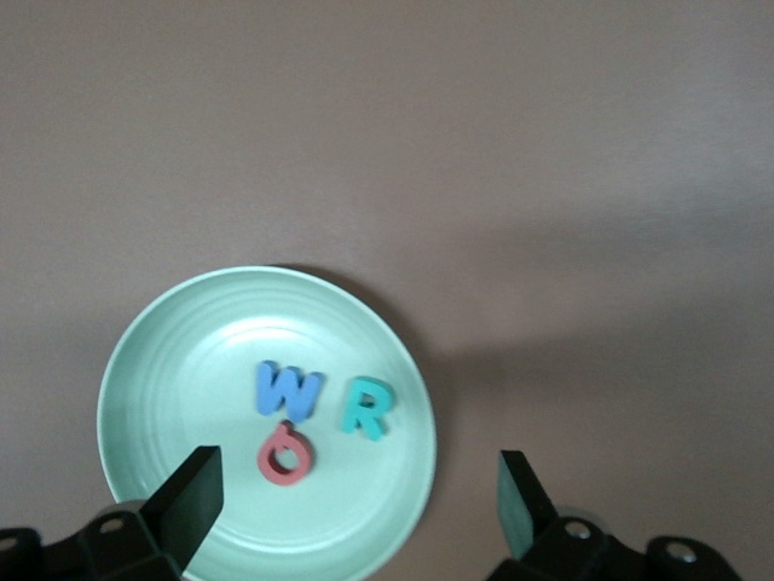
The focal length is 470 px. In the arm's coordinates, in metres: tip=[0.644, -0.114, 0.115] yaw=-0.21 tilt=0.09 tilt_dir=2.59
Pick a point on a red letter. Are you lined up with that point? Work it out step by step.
Red letter: pixel (286, 453)
Spot straight below the gripper: (389, 392)
Gap right in the image ~ -0.066 m
Gap up in the image ~ -0.042 m
Image right, in the arm's axes = (cos(yaw), sin(yaw)) = (cos(-0.21), sin(-0.21)) = (0.978, -0.208)
Image up, in the arm's axes = (-sin(yaw), cos(yaw)) = (0.208, 0.978)
Move = gap right * image right + gap up * image up = -0.066 * (0.978, -0.208) + (-0.042) * (0.208, 0.978) = (-0.073, -0.027) m
Goal = tip + move = (0.644, -0.114) + (-0.073, -0.027) = (0.571, -0.141) m
Distance to move = sqrt((-0.073)**2 + (-0.027)**2) = 0.078 m
Lined up (within 0.02 m)? 0.078 >= 0.02, so no
